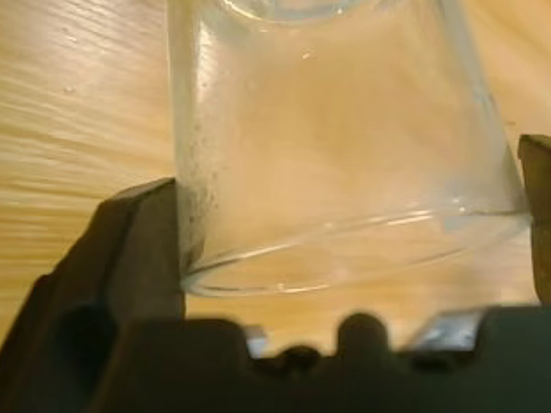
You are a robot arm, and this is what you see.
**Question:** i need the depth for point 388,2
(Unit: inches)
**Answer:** 4.0

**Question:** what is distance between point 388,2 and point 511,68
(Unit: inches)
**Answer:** 8.3

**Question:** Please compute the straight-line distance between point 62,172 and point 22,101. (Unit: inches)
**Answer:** 1.3

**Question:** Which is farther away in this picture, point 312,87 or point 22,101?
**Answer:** point 22,101

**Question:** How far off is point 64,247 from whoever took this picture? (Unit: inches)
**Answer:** 8.5

